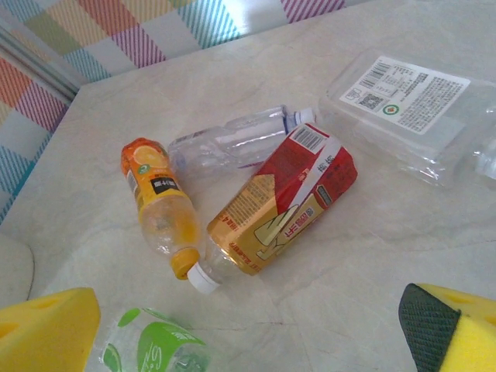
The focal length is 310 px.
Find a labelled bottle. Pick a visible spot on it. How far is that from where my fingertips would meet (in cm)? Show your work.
Where the fingertips would meet: pixel (249, 301), depth ~ 9.3 cm
Labelled bottle: pixel (171, 226), depth ~ 31.9 cm
Ahead = object depth - fingertip depth = 31.9 - 9.3 = 22.6 cm
Right of the fingertips ~ -7.8 cm
Down from the fingertips ~ 0.6 cm
Distance = sqrt(ahead**2 + right**2 + down**2) = sqrt(22.6**2 + (-7.8)**2 + 0.6**2) = 23.9 cm
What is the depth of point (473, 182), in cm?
25.1
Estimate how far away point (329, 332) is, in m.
0.248
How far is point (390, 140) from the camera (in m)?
0.255
